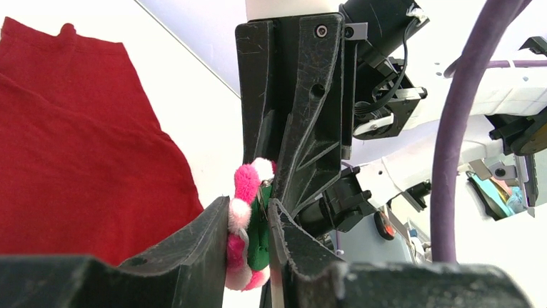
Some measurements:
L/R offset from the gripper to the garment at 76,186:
Left by 18.6 cm.
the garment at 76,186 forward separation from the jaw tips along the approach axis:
10.5 cm.
